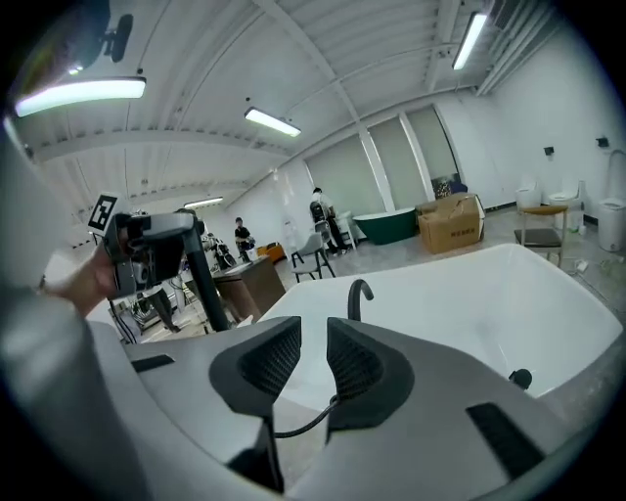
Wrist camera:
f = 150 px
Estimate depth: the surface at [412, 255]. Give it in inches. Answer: I'd estimate 79.9 in.
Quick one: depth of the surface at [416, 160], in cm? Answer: 266.2 cm.
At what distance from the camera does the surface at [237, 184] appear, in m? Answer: That's 4.451 m.
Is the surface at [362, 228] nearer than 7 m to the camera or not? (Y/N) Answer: Y.
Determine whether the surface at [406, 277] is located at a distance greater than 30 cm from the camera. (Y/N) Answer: Y.
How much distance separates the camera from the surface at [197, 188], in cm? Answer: 333.1 cm or so.
